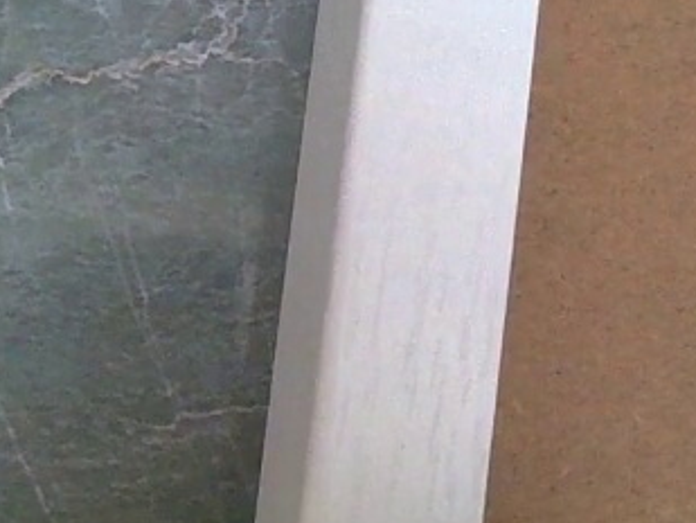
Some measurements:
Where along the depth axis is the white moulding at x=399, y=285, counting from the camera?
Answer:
82 mm
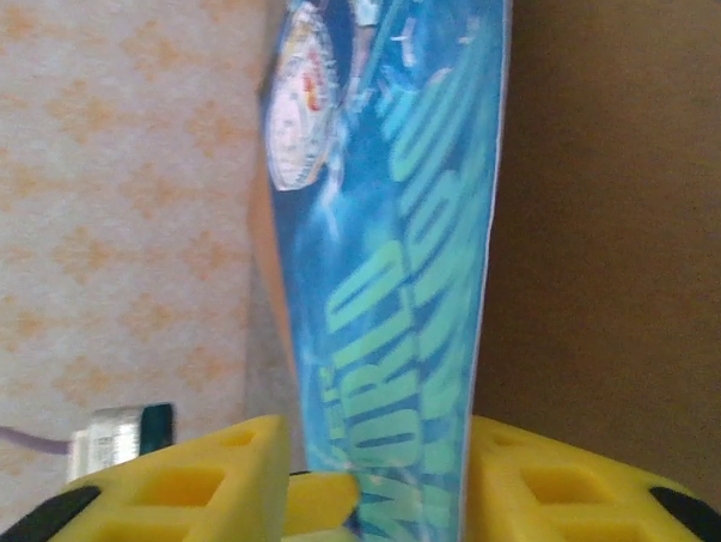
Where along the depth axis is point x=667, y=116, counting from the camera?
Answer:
114 mm
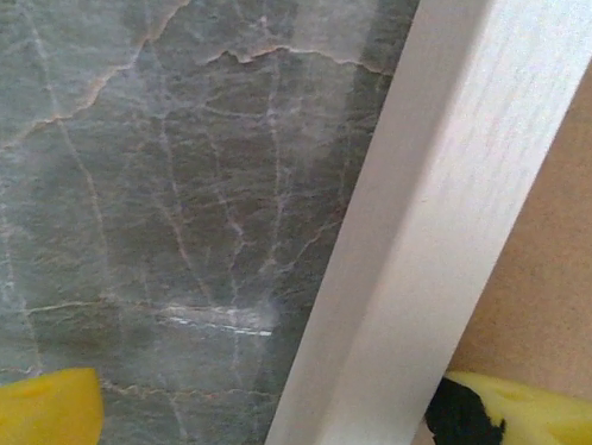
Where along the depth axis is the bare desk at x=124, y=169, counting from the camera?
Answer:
88 mm
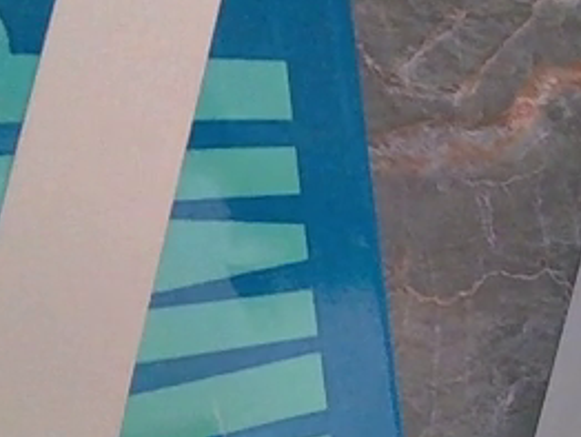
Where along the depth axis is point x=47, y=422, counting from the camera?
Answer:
137 mm
